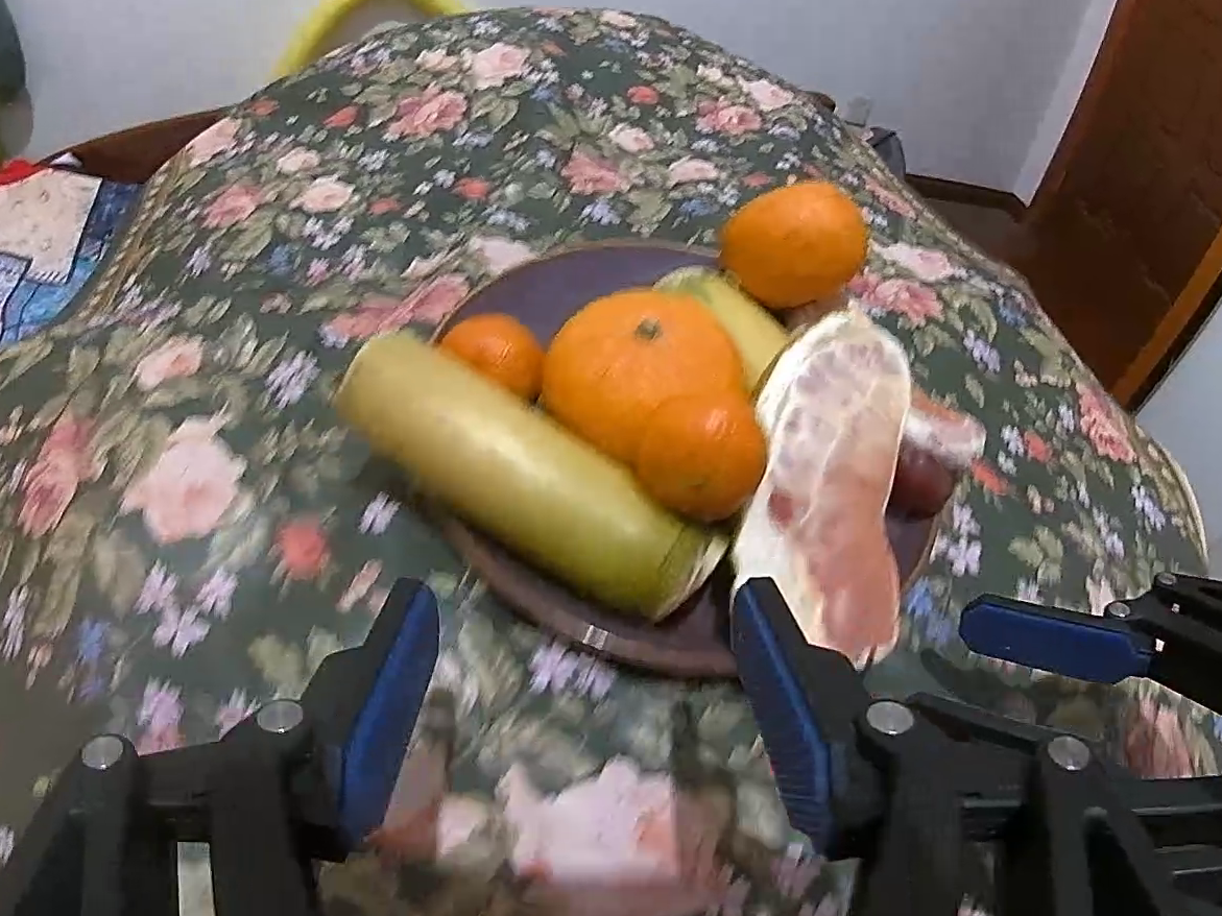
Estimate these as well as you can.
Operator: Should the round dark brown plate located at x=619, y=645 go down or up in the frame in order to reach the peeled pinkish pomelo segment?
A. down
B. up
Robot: B.
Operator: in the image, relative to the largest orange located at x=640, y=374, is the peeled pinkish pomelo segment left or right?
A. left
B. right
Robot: B.
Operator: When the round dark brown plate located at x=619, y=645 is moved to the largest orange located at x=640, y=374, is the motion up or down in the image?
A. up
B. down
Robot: A.
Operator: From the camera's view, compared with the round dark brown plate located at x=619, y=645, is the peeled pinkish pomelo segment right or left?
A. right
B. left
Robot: A.
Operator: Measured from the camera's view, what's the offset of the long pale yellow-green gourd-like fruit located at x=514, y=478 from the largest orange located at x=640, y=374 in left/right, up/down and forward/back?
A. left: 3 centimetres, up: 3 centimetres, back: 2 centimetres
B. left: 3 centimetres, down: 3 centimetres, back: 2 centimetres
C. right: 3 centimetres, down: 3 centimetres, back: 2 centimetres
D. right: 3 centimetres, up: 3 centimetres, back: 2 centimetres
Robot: B.
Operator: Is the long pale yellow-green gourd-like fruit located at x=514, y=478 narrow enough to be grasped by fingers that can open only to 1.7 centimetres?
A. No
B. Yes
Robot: A.
